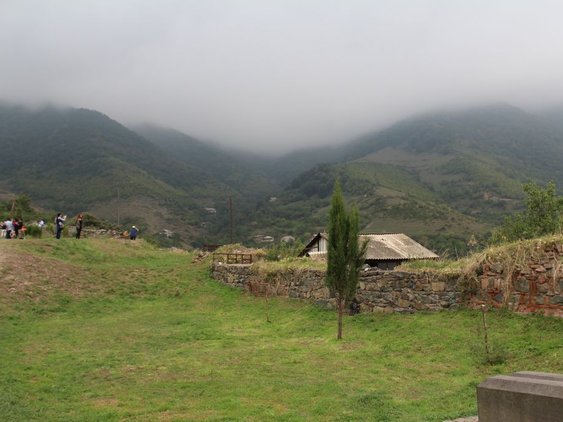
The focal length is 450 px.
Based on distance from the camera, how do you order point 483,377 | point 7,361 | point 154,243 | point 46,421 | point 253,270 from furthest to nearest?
1. point 154,243
2. point 253,270
3. point 7,361
4. point 483,377
5. point 46,421

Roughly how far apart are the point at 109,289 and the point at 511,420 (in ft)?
63.6

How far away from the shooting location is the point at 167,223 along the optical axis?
78.6 meters

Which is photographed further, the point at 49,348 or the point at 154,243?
the point at 154,243

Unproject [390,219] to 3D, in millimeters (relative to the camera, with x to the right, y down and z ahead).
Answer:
(17047, 1269, 68893)

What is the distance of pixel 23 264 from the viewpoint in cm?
2040

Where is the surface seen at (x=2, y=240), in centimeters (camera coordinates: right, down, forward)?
(-1505, 161, 2454)

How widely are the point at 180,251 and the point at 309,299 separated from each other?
809 inches

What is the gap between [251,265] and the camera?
22429 mm

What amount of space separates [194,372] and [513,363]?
666cm

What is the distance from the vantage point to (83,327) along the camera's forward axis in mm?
15309

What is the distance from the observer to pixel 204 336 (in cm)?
1398

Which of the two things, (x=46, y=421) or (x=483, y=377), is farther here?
(x=483, y=377)

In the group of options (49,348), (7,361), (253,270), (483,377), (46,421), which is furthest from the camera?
(253,270)

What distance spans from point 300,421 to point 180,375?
12.2ft

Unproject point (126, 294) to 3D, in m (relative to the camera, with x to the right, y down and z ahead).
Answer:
(-7.34, 3.96, 21.34)

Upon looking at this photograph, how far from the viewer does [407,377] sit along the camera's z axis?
9066mm

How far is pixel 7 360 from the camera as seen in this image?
10196mm

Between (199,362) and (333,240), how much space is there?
17.0 ft

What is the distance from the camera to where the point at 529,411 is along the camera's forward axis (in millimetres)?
5098

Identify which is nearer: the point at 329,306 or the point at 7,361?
the point at 7,361

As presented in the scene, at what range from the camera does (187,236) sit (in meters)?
76.8

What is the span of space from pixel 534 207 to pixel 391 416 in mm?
28061
